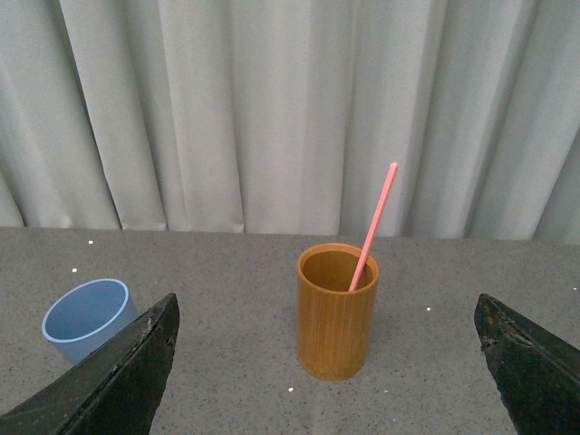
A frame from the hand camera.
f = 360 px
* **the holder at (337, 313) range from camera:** 34.3 cm.
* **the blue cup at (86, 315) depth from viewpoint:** 37.8 cm.
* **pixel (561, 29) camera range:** 50.4 cm.
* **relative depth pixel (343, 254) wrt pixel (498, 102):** -13.4 cm.
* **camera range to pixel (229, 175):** 59.6 cm.
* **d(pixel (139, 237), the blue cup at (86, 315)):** 27.3 cm.
